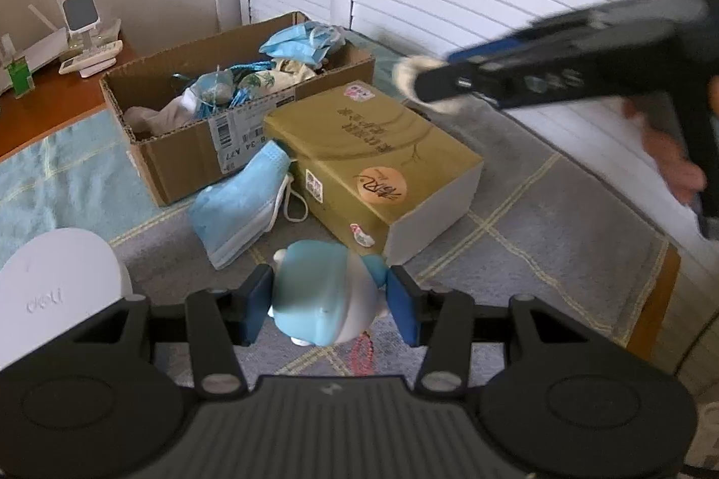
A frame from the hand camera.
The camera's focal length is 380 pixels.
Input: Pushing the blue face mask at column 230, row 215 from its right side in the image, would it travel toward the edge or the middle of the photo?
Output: the edge
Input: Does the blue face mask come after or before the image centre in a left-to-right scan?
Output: before
